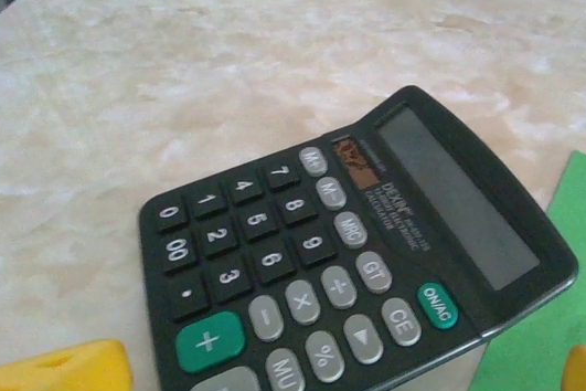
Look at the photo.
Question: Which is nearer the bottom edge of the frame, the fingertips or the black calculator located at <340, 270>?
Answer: The fingertips.

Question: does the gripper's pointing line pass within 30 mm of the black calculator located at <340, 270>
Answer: Yes.

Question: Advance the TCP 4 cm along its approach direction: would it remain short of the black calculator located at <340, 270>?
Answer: Yes.

